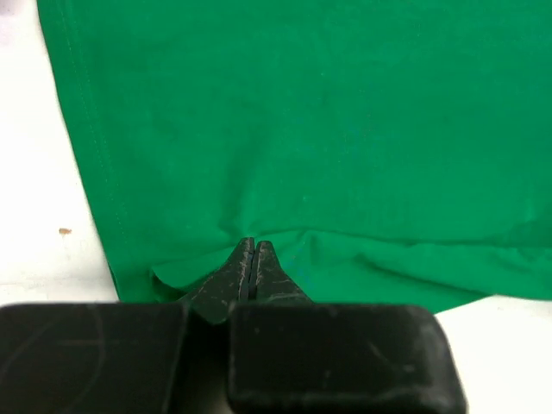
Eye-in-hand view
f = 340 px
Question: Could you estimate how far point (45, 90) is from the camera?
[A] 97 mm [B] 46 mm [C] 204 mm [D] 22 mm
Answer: C

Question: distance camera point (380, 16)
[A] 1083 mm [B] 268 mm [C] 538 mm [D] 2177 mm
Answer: B

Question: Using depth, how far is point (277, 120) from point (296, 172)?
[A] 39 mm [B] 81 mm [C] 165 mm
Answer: A

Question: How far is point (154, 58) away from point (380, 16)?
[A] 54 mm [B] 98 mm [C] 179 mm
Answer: C

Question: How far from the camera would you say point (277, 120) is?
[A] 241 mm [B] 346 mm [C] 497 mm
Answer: A

